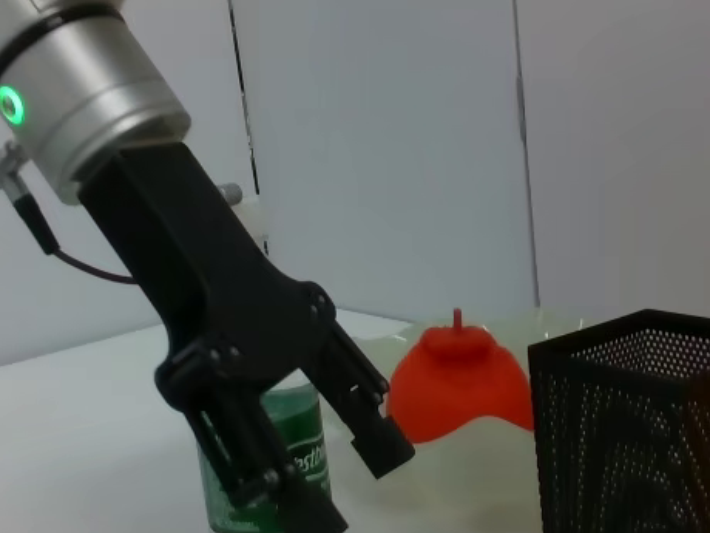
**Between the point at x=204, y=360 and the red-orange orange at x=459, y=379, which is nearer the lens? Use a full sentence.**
In the depth comparison of the red-orange orange at x=459, y=379 and the point at x=204, y=360, the closer one is the point at x=204, y=360.

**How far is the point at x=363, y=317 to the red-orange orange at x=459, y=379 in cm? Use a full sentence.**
The distance from the point at x=363, y=317 to the red-orange orange at x=459, y=379 is 37.9 cm.

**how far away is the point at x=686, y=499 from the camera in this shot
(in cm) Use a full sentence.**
The camera is separated from the point at x=686, y=499 by 32.6 cm.

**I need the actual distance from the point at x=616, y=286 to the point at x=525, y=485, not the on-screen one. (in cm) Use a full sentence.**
Measured point to point, the point at x=616, y=286 and the point at x=525, y=485 are 24.0 cm apart.

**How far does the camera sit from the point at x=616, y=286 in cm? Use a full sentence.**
From where the picture was taken, the point at x=616, y=286 is about 67.4 cm away.

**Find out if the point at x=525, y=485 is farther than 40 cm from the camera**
Yes.

